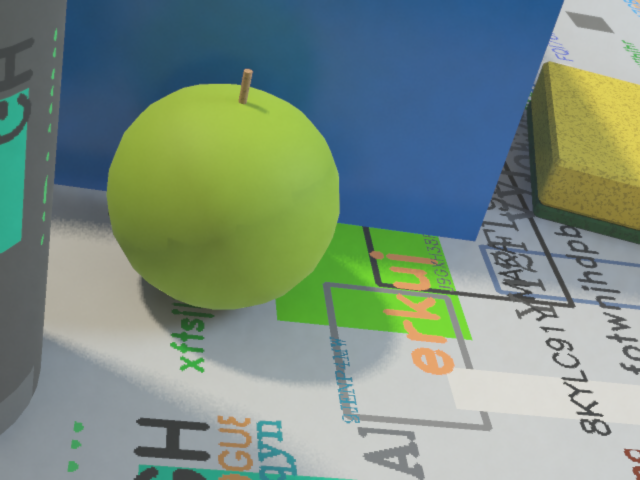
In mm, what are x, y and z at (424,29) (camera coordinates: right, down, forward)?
(35, -70, 328)

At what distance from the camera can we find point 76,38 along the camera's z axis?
1.051 feet

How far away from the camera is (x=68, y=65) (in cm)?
32.6

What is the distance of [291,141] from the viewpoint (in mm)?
284

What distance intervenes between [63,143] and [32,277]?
0.400 feet

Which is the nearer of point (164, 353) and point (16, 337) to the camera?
point (16, 337)

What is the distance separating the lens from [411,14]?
32.4cm

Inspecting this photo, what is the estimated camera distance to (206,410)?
276mm

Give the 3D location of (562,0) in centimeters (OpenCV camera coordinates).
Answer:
(8.0, -7.9, 32.5)

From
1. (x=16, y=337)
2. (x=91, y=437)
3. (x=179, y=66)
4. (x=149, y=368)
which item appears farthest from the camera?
(x=179, y=66)

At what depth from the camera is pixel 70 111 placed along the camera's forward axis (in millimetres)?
335

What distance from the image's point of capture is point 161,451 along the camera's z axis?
0.261 meters

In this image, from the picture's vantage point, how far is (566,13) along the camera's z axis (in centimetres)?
62.9

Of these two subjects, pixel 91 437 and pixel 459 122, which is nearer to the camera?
pixel 91 437

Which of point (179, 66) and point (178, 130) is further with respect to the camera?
point (179, 66)

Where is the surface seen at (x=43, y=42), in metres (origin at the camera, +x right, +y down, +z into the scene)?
(-0.055, -0.039, 0.196)

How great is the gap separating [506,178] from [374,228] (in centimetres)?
8.5

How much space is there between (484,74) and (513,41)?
0.015m

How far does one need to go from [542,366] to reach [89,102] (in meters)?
0.176

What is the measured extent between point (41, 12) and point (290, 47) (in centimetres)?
14.6

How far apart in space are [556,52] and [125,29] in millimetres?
321

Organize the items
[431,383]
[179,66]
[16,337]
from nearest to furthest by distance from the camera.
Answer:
1. [16,337]
2. [431,383]
3. [179,66]

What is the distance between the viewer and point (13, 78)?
0.190 metres
